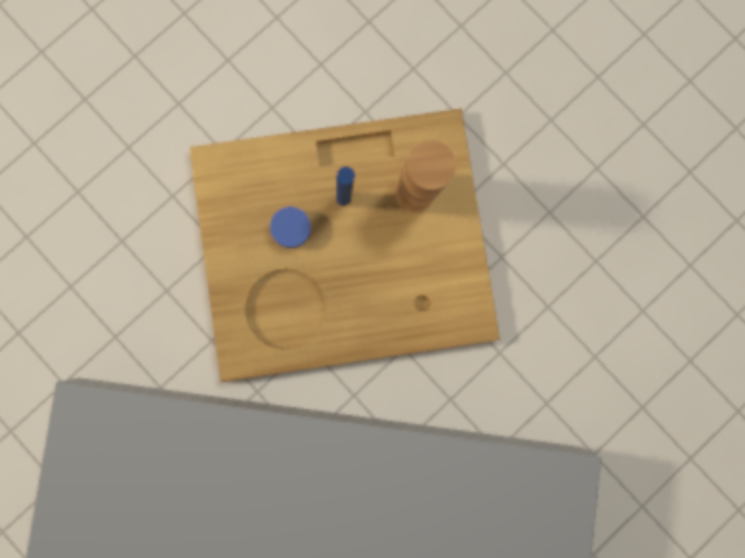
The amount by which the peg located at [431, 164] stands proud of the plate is 2.4 inches.
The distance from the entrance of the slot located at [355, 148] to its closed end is 0.2 inches.
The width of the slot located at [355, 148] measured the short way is 0.5 inches.
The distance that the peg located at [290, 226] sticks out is 0.3 inches.
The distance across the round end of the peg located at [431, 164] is 0.7 inches.
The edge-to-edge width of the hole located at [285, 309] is 1.3 inches.
